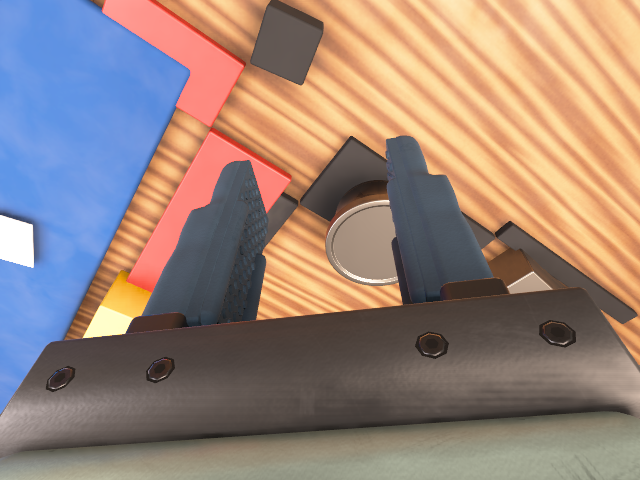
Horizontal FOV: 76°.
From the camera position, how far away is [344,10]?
28.8 cm

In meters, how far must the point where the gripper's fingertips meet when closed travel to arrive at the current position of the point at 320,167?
0.218

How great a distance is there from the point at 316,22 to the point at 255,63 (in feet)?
0.165

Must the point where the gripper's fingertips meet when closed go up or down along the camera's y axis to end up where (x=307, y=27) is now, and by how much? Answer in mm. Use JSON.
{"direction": "up", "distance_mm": 119}

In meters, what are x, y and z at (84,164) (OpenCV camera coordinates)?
(-0.206, -0.066, 0.354)

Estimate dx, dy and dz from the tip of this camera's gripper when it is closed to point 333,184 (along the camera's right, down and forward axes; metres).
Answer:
(0.011, -0.028, 0.212)

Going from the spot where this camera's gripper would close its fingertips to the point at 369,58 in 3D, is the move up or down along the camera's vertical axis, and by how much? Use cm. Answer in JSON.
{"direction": "up", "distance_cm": 11.6}

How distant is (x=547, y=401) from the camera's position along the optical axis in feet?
0.168

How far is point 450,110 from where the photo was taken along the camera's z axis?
0.331 m

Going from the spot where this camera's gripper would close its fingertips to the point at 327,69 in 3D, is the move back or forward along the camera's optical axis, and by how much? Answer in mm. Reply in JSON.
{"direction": "forward", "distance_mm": 161}

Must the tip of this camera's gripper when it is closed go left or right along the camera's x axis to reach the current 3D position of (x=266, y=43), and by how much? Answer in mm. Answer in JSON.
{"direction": "left", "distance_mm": 37}

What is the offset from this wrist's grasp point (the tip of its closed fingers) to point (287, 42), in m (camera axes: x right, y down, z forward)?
(-0.023, -0.112, 0.122)

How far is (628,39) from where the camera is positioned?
0.296 m

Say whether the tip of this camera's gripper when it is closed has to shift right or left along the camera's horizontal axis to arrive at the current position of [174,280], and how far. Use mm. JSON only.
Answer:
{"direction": "left", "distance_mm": 36}

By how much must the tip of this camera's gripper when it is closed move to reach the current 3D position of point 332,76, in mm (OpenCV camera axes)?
(9, -106, 164)

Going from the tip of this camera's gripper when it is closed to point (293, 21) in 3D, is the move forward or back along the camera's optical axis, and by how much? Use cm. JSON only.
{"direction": "forward", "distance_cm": 11.4}

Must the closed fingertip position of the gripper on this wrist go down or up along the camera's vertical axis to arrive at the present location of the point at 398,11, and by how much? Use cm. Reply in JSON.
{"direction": "up", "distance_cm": 14.1}

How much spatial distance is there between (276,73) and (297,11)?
0.044 m

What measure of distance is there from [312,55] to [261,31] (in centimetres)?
3.7

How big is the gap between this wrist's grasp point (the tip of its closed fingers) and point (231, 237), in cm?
5.3
